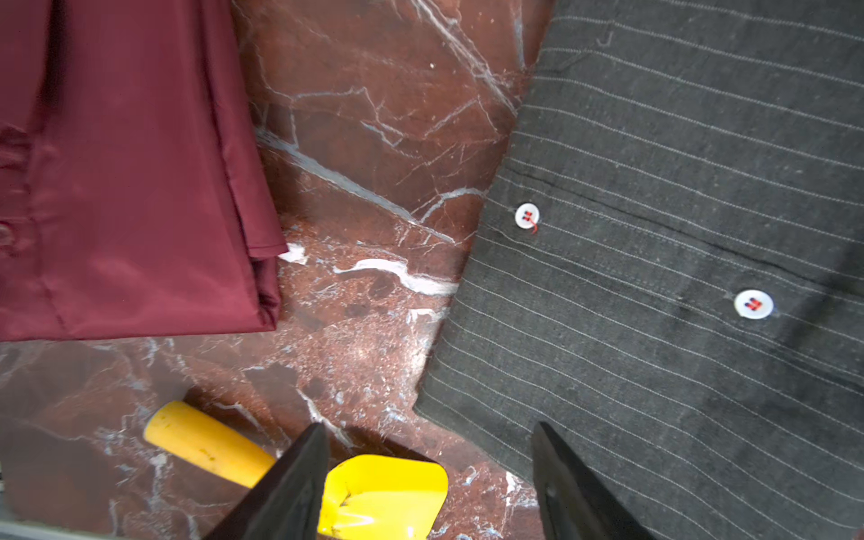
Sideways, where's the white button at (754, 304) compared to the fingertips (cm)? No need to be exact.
14 cm right
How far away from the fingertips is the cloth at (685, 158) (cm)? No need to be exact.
15 cm
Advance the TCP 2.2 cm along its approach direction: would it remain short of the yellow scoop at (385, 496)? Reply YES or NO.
YES
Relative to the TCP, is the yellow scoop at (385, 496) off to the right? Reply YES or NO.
NO
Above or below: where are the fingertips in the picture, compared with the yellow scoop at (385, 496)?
above
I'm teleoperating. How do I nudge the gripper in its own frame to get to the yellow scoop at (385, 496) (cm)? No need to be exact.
3 cm left, 12 cm down, 5 cm forward
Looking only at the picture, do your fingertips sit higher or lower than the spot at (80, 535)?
higher
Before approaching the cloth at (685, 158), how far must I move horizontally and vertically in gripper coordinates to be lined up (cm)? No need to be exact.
11 cm right, 7 cm up
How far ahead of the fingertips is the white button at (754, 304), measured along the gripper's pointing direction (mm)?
49 mm
